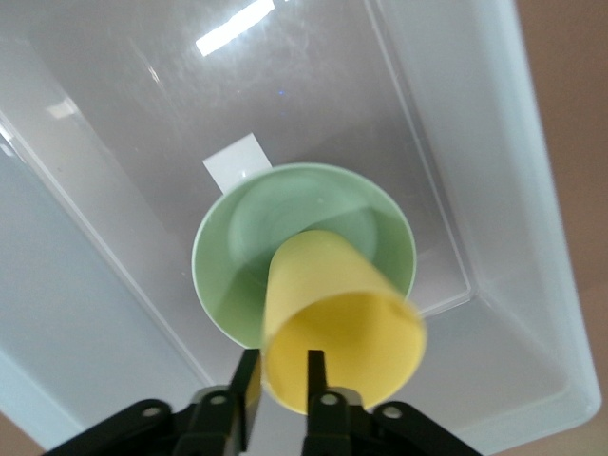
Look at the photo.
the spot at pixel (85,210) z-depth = 224 millimetres
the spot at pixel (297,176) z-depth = 222 millimetres
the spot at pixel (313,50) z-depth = 196 millimetres
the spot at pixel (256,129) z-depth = 211 millimetres
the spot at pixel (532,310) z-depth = 191 millimetres
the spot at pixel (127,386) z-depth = 216 millimetres
